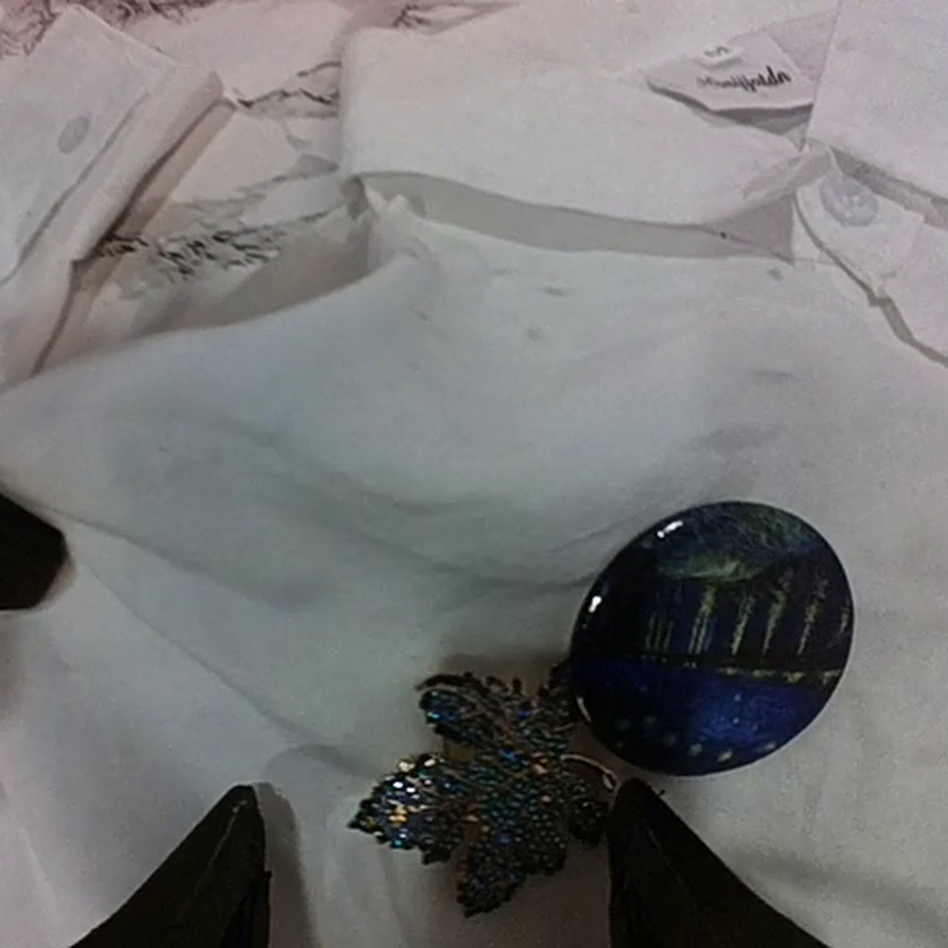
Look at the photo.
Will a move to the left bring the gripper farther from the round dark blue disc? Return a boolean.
True
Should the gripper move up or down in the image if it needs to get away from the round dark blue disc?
Down
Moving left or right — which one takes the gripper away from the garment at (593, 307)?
Left
